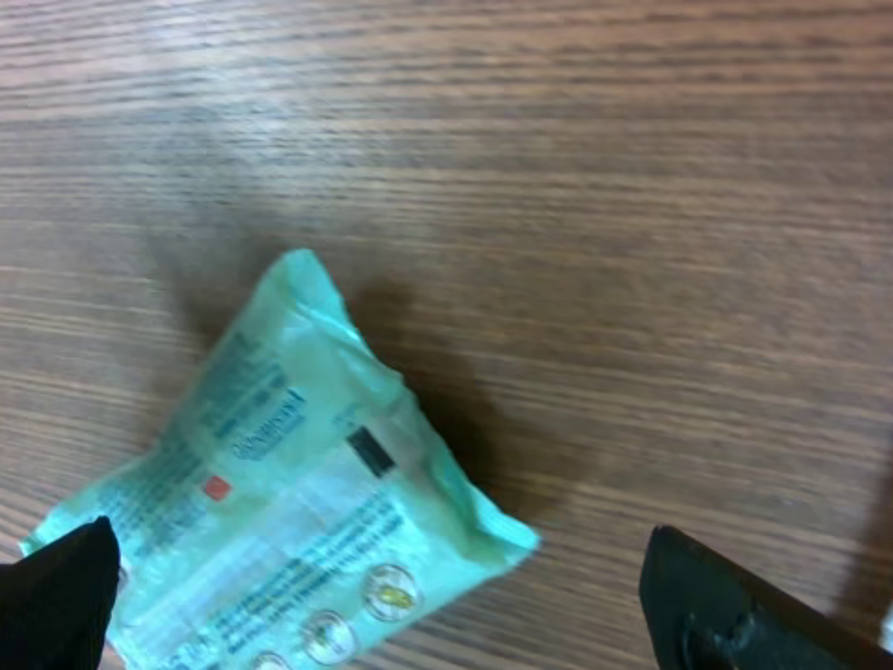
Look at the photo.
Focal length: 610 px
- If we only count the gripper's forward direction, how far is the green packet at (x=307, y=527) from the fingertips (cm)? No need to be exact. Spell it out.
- three centimetres
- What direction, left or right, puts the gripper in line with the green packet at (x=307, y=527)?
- left
